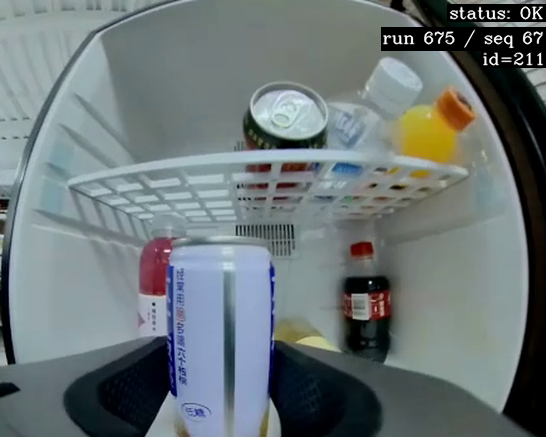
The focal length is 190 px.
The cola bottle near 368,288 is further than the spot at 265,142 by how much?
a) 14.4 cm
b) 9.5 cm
b

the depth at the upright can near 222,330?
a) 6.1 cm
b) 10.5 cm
a

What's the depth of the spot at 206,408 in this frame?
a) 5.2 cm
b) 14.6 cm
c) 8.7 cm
a

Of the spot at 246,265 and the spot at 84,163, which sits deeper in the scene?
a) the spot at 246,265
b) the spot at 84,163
b

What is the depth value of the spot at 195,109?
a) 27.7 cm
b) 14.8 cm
a

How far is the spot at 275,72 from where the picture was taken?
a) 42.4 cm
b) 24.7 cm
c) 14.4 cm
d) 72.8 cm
b

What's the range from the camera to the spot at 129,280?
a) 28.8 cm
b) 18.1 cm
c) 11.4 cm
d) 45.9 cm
b

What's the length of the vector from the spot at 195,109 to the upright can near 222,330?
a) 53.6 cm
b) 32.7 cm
b

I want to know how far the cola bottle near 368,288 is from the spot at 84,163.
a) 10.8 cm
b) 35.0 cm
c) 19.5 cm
b

